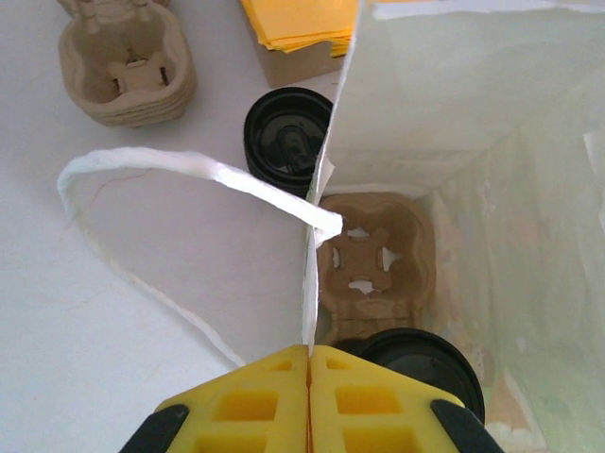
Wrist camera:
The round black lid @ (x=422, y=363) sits nine inches from the camera.
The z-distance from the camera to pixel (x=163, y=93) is twelve inches.
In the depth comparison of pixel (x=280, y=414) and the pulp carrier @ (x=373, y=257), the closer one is pixel (x=280, y=414).
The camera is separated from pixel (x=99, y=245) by fourteen inches.
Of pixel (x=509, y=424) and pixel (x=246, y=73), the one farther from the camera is pixel (x=246, y=73).
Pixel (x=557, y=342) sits seven inches from the camera.
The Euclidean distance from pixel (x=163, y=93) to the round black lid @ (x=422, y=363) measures eleven inches.
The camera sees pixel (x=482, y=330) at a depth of nine inches.
